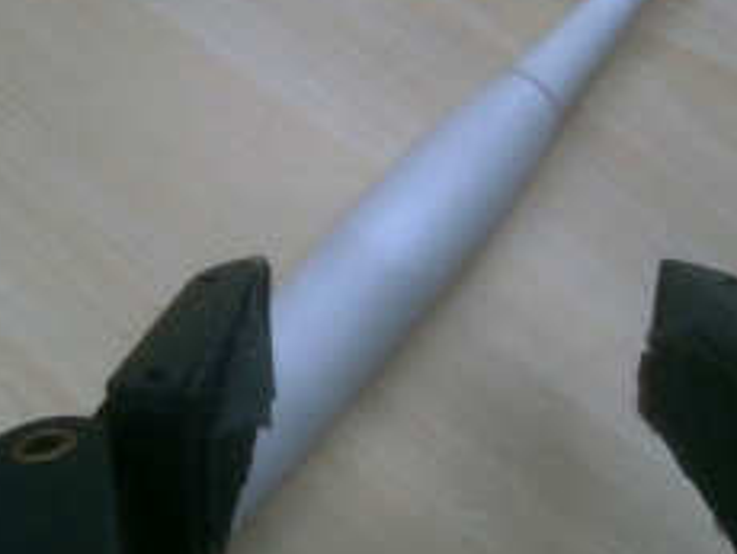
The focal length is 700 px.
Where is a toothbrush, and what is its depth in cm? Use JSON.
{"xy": [424, 216], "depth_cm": 14.2}
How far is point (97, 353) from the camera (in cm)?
15.5
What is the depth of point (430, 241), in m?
0.143
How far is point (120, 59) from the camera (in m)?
0.177
